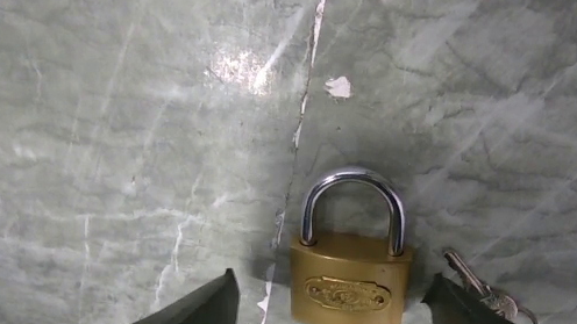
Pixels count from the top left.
(1) How far does the camera sit from the brass padlock? Reply in plain English.
Solution: 13.7 centimetres or so.
(2) The gripper needs to line up with the brass padlock; what side-to-side move does that take? Reply in plain English.
Solution: Just about 0.5 centimetres right.
